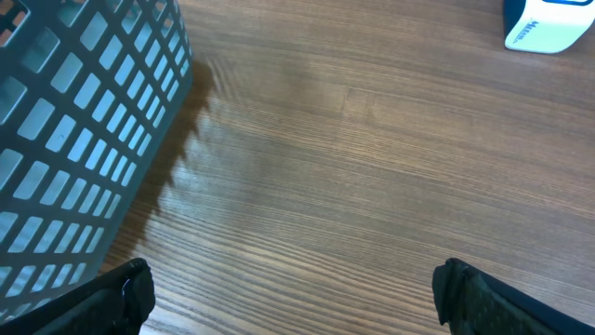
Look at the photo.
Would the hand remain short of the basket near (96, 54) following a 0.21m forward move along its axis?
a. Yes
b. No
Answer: b
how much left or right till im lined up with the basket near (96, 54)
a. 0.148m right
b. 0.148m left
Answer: b
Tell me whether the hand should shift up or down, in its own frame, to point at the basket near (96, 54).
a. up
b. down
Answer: a
